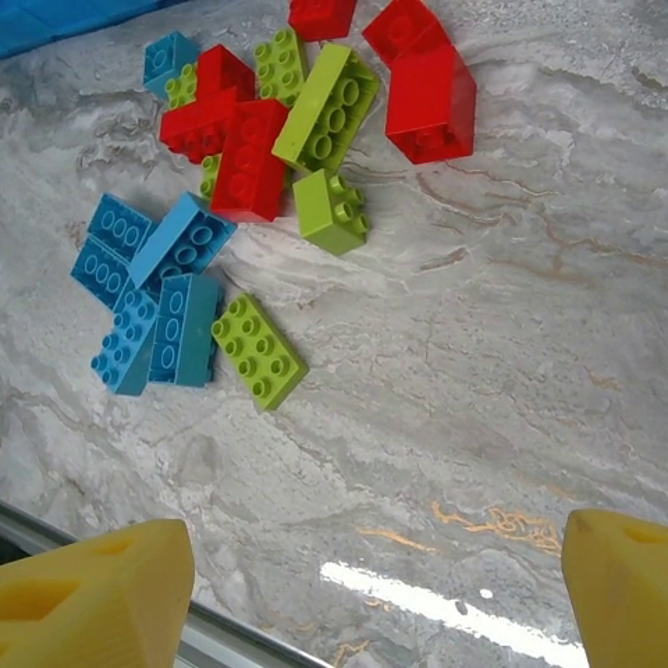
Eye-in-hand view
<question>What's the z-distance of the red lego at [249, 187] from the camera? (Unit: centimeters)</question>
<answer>About 29.2 cm</answer>
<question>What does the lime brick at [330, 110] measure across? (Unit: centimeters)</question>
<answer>About 3.6 cm</answer>
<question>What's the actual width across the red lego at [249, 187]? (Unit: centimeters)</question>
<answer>About 3.7 cm</answer>
